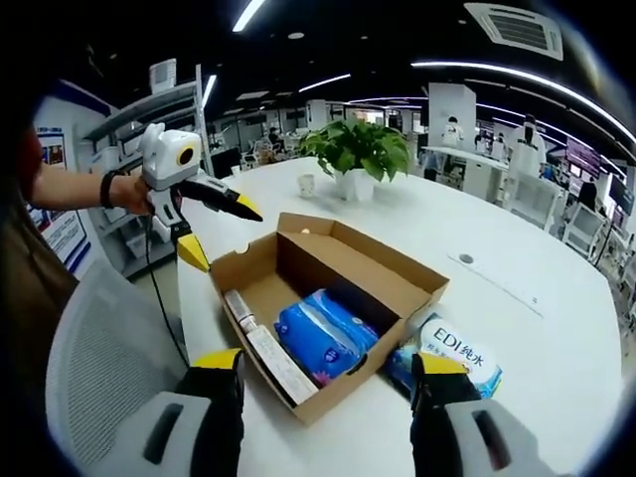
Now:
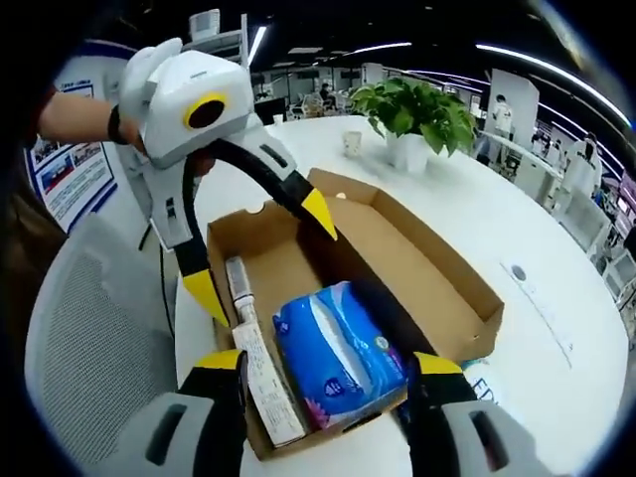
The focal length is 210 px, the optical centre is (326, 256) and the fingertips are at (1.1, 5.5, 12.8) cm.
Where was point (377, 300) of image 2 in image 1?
[347, 294]
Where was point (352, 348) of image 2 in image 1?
[338, 328]
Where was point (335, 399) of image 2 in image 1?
[334, 364]
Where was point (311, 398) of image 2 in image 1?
[316, 370]
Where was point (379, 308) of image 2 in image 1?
[350, 300]
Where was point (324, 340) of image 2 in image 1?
[318, 327]
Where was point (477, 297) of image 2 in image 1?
[425, 280]
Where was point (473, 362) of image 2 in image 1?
[430, 319]
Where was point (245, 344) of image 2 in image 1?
[259, 341]
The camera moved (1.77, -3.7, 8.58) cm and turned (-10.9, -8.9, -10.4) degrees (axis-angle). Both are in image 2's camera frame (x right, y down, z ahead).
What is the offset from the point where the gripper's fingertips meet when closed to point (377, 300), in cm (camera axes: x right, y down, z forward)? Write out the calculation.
Match in image 1: (347, 294)
Lens distortion: small
Without the rotation = (347, 294) rotated by (10.9, 8.9, 10.4) degrees = (376, 260)
Parallax in y = 260 - 300 = -40 px
Pixels from centre = 260 - 256 = 4 px
Depth = (focal length * move down - pixels from centre * move ahead) / parallax = (210 * (-3.7) - 4 * 8.58) / (-40) = (-777 - 34.32) / (-40) = -811.32 / (-40) = 20.3 cm
Right of the camera: about 5.0 cm
Down from the camera: about 4.4 cm
Offset = (right, down, depth) - fingertips = (5.0, 4.4, 20.3) - (1.1, 5.5, 12.8) = (3.9, -1.1, 7.5) cm
Is that point where the fingertips would close? no
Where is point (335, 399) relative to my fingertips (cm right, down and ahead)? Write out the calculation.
Match in image 1: (334, 364)
Lens distortion: too large to triangulate
Depth: about 14.4 cm
Right of the camera: about 0.7 cm
Down from the camera: about 11.8 cm
Offset = (right, down, depth) - fingertips = (0.7, 11.8, 14.4) - (1.1, 5.5, 12.8) = (-0.4, 6.3, 1.6) cm
Is that point where the fingertips would close? no
